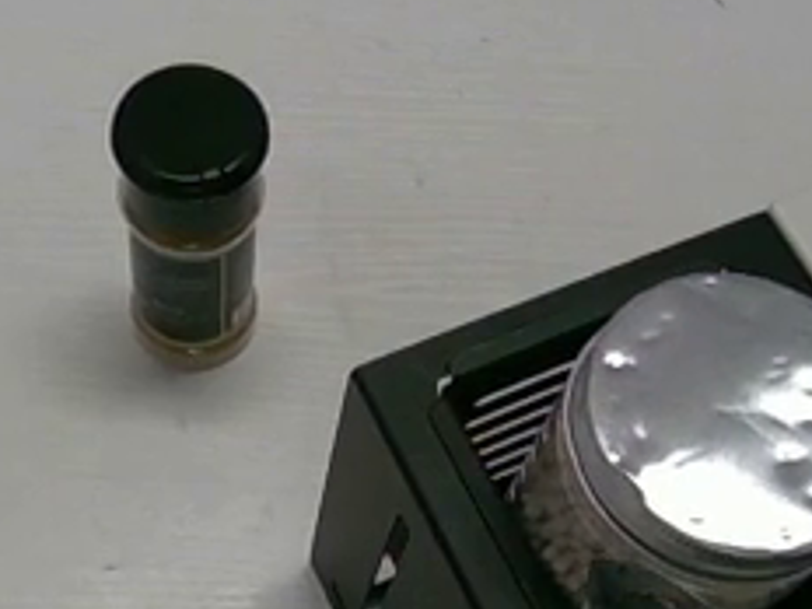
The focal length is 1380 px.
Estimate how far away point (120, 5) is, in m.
0.498
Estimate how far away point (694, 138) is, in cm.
48.0
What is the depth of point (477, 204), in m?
0.468
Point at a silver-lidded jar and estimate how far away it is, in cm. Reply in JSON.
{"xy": [715, 453], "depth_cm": 24.2}
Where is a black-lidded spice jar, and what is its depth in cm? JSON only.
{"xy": [187, 124], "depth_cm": 35.2}
